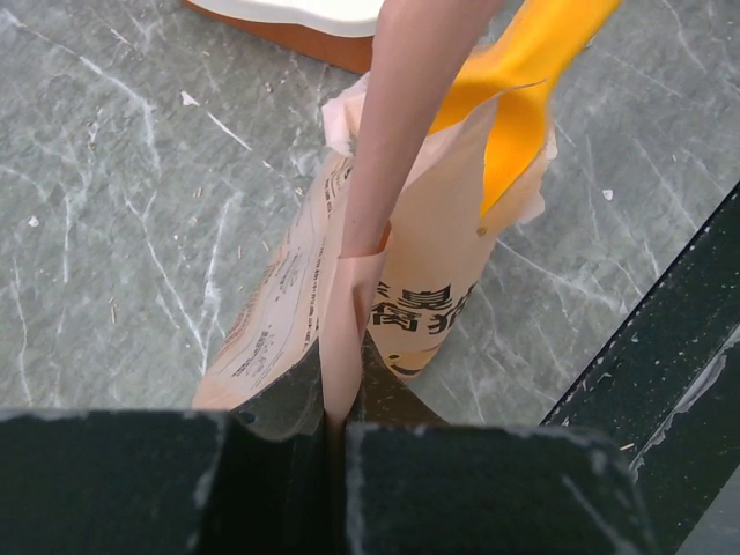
So how far away from us is the point at [626, 411] in this picture?
Options: 13.2 in | 22.2 in | 7.9 in
Answer:
13.2 in
Checking: how far is the point at [209, 105] from my camera right now?
Options: 23.7 in | 16.5 in
Answer:
16.5 in
Depth-wise, which is further back, the point at [38, 84] or the point at [729, 334]?
Options: the point at [729, 334] | the point at [38, 84]
Answer:
the point at [38, 84]
Less than 38 in between the lens and the point at [208, 211]?
Options: Yes | No
Answer:
Yes
